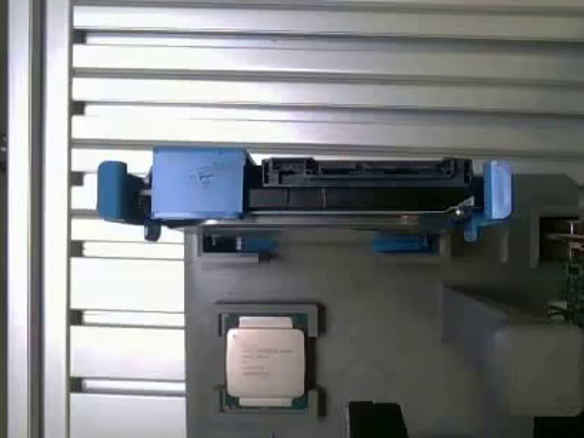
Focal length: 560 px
Measured from the camera, the cpu seen at (266, 361) is 12 inches away.
The segment joining the cpu seen at (266, 361) and pixel (497, 246) has a length of 5 inches.
distance from pixel (204, 434) to pixel (364, 351) is roughly 4 inches
